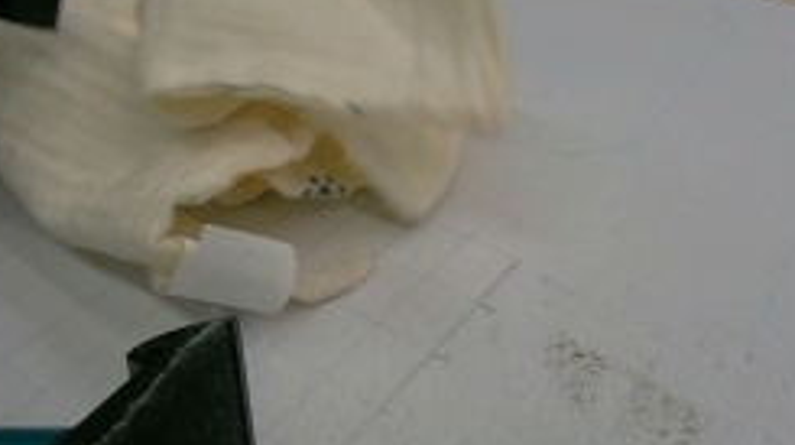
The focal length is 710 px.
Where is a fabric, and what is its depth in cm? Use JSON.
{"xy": [280, 63], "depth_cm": 20.0}
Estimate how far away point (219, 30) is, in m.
0.20
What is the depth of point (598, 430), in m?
0.19
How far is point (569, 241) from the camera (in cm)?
23.8
